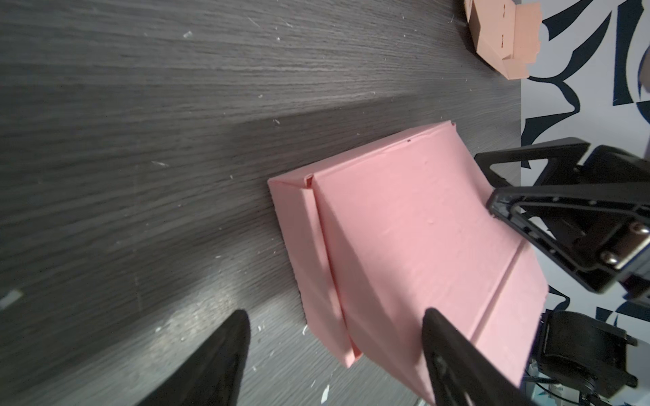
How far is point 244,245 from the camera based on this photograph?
0.126 meters

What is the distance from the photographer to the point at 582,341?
0.305 m

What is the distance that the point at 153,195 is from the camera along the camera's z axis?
100 mm

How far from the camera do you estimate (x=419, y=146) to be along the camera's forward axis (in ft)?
0.486

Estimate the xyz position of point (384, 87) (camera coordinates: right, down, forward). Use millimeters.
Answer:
(44, -85, 196)

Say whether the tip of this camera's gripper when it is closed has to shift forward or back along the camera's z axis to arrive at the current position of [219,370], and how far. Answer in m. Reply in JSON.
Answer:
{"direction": "back", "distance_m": 0.020}

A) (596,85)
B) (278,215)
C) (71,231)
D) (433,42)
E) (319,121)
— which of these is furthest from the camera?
(596,85)

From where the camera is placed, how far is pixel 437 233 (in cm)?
12.3

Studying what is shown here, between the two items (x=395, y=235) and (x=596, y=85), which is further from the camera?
(x=596, y=85)

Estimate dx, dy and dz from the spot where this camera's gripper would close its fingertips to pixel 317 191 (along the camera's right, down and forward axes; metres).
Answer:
(-0.006, -0.052, 0.006)

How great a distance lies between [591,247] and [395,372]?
0.487 feet

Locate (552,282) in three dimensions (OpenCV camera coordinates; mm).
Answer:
(564, 215, 586)

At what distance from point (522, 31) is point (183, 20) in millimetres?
539

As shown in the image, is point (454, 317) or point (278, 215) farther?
point (278, 215)

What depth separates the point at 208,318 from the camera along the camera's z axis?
0.117 meters

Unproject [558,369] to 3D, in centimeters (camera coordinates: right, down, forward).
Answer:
(31.2, 23.0, 31.6)

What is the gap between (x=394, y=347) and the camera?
3.61 inches

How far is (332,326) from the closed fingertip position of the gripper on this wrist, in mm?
35

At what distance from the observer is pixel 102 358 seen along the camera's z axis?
0.302 feet

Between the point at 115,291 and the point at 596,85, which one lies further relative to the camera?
the point at 596,85

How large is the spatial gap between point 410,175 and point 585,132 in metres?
0.599

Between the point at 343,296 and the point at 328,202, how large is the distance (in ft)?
0.150

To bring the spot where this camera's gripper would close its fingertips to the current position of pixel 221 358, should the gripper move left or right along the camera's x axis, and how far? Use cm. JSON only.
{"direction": "left", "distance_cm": 3.6}

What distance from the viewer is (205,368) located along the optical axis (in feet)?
0.214

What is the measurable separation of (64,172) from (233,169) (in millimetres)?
59

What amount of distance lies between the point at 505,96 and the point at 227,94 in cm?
48.8

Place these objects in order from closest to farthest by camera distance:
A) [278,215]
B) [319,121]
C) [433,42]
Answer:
[278,215], [319,121], [433,42]
